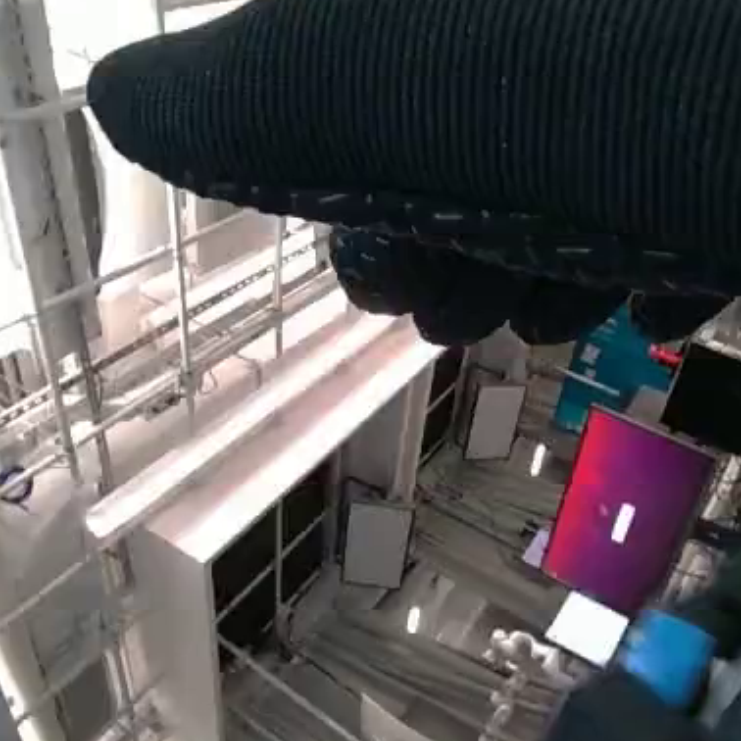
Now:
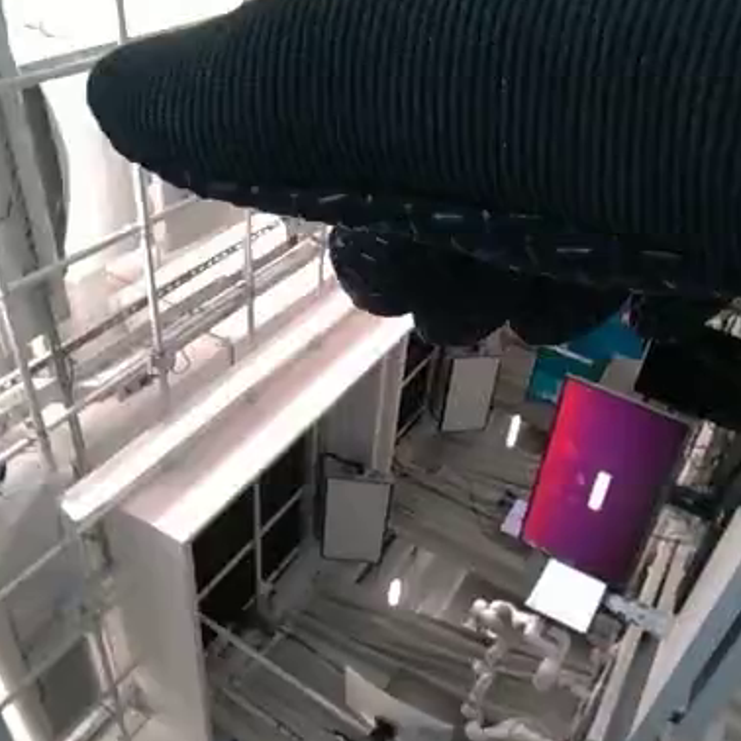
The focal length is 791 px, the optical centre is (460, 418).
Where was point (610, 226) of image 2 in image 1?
on the gripper
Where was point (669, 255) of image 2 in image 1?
on the gripper
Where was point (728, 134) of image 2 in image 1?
on the gripper
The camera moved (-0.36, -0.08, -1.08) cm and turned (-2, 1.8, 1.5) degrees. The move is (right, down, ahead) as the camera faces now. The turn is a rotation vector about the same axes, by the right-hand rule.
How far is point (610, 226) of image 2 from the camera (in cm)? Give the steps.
In image 1: it moves with the camera, so can't triangulate
Depth ≈ 6.7 cm
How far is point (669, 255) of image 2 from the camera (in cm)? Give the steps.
In image 1: it moves with the camera, so can't triangulate
Depth ≈ 6.7 cm
